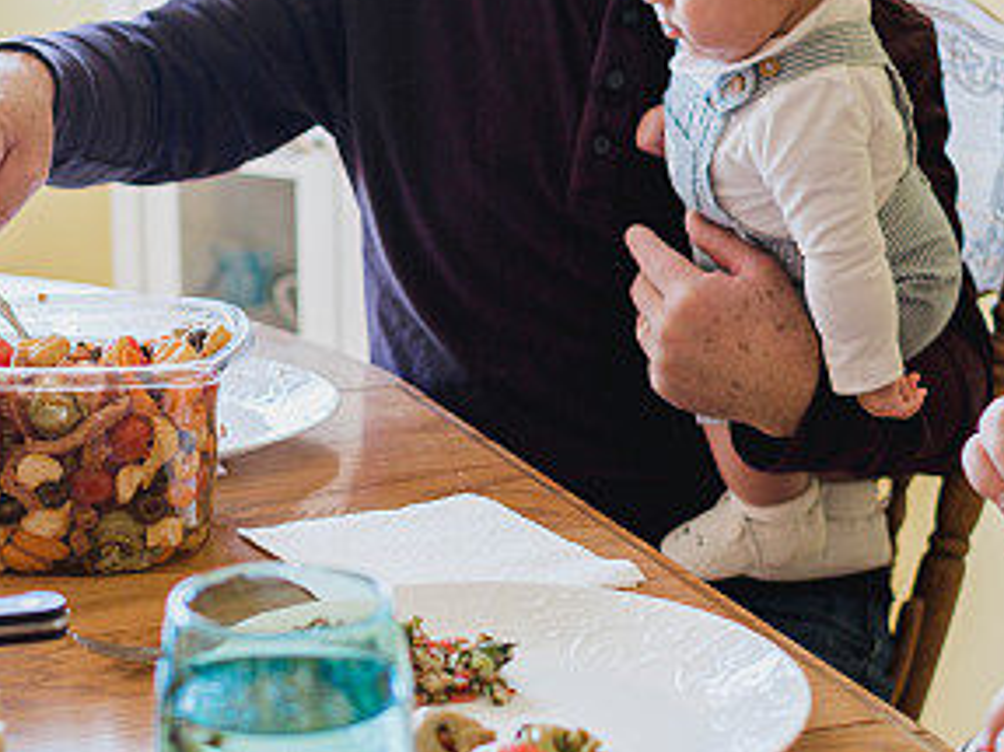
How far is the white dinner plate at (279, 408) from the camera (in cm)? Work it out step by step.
Edges: (217, 401), (340, 401)
Real size ≈ 9.7 cm
Size in the image = 340 - 217 = 123 px
Focal length ≈ 2080 px
Depth = focal length * real size / size in the image = 2080 * 9.7 / 123 = 164.0 cm
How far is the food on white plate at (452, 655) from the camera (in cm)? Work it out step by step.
Edges: (408, 658), (513, 658)
Real size ≈ 5.7 cm
Size in the image = 513 - 408 = 105 px
Depth = focal length * real size / size in the image = 2080 * 5.7 / 105 = 112.9 cm
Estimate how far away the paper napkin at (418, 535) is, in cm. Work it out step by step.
Edges: (271, 555), (630, 560)
Real size ≈ 23.3 cm
Size in the image = sqrt((630 - 271)^2 + (560 - 555)^2) = 359 px
Depth = focal length * real size / size in the image = 2080 * 23.3 / 359 = 135.0 cm
